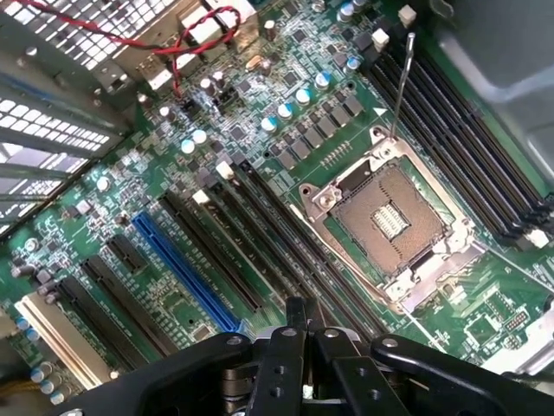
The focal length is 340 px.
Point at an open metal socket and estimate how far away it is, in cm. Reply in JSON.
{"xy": [394, 217], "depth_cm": 21.0}
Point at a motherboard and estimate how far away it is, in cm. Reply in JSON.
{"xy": [260, 131], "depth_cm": 20.8}
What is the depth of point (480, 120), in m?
0.205
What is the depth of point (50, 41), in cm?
13.8
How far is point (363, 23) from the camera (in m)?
0.205
